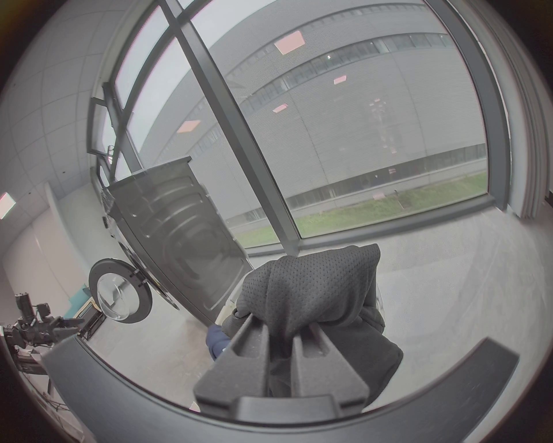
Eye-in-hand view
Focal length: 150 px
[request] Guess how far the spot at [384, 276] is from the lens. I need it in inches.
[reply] About 23 inches.
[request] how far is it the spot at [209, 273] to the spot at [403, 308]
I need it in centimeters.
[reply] Close to 79 centimeters.
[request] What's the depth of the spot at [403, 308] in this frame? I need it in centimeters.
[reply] The depth is 41 centimeters.
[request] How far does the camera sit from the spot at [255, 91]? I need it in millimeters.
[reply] Its depth is about 667 millimeters.
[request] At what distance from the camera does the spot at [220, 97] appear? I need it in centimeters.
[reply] I'd say 64 centimeters.
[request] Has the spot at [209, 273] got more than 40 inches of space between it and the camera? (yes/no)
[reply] No.
